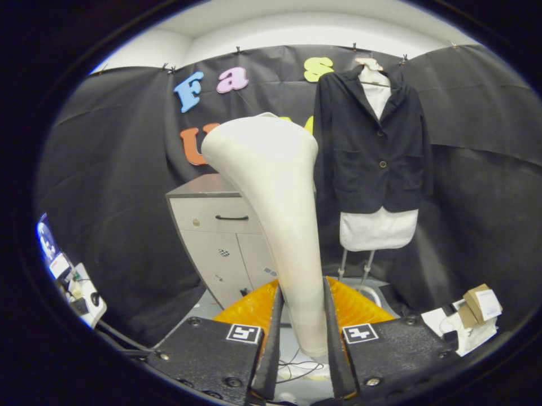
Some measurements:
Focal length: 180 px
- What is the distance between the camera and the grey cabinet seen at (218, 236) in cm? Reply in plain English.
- It's about 62.4 cm away.
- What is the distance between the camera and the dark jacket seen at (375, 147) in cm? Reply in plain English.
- It's about 51.6 cm away.
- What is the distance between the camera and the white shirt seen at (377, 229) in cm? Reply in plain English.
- It's about 57.4 cm away.
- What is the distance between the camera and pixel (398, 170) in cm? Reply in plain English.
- It's about 51.7 cm away.
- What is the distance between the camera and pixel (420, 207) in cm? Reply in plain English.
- It's about 86.7 cm away.
